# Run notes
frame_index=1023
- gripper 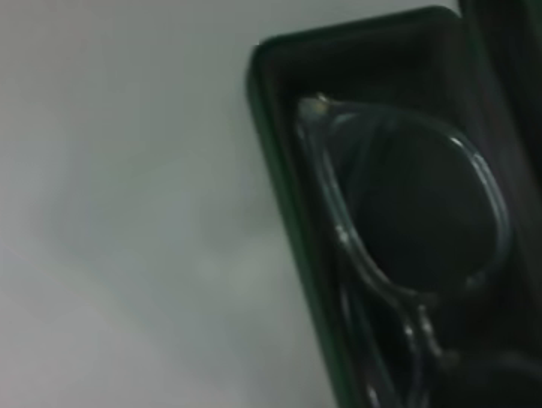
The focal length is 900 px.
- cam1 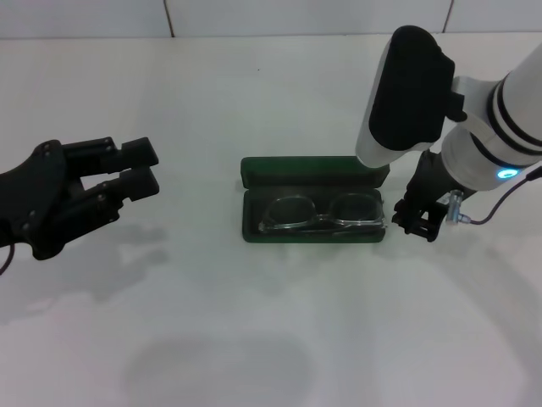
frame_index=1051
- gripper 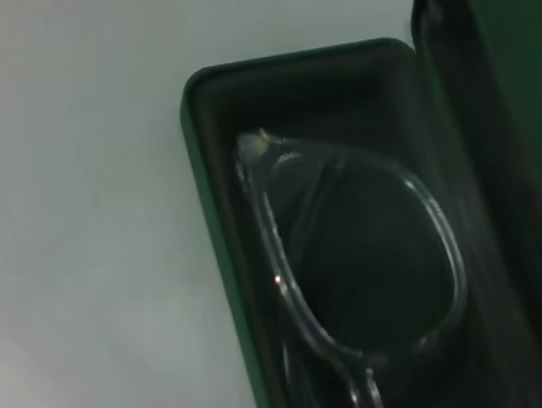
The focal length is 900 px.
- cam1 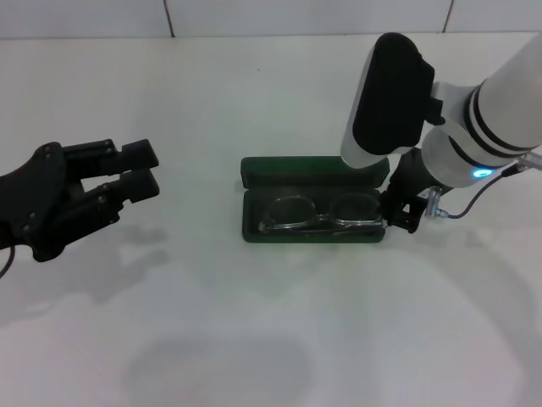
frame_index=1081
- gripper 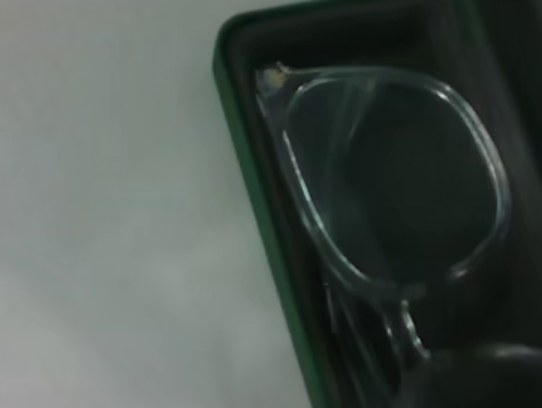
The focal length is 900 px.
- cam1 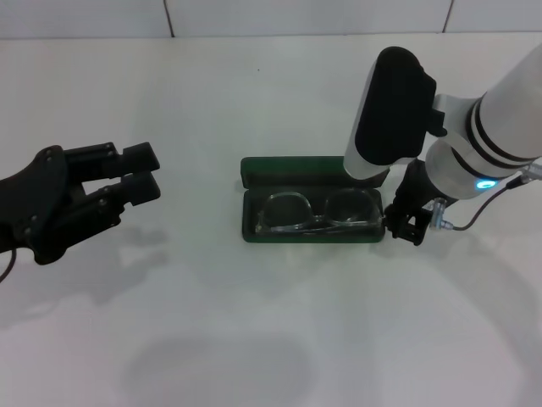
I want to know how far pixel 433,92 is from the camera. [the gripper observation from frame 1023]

about 263 mm

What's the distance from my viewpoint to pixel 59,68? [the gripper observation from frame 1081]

about 235 mm

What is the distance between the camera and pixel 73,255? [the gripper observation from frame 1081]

about 222 mm

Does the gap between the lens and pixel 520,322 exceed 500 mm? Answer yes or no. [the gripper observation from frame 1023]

no

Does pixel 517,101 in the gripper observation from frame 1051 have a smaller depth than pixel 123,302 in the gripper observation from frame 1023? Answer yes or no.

yes

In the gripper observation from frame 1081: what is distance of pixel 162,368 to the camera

about 218 mm

